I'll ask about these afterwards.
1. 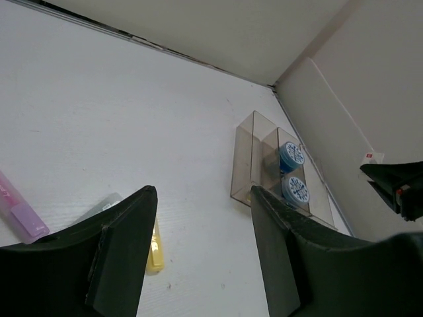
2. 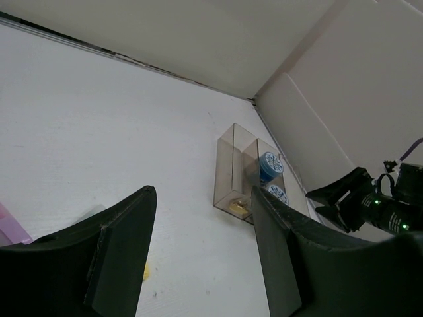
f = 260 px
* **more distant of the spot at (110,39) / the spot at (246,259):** spot at (110,39)
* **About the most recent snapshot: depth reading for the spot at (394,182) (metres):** 0.425
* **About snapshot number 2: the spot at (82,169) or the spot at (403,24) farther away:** spot at (403,24)
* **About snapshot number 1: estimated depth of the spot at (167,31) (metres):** 0.647
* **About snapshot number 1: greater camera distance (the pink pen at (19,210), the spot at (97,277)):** pink pen at (19,210)
